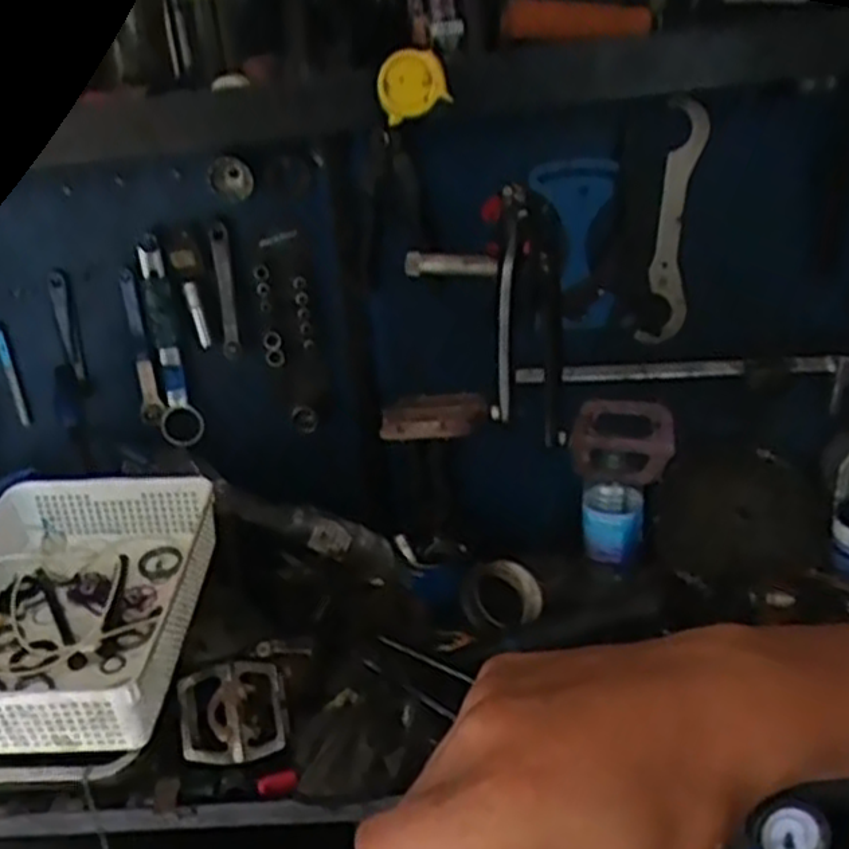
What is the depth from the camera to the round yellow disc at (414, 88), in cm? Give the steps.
Opposite edges: (376, 96), (444, 71)
Real size across the view ≈ 6.4 cm
Size in the image = √((444 − 376)² + (96 − 71)²) = 72 px
Focal length ≈ 900 px
Depth = focal length × real size ÷ size in the image = 900 × 6.4 ÷ 72 = 80.0 cm
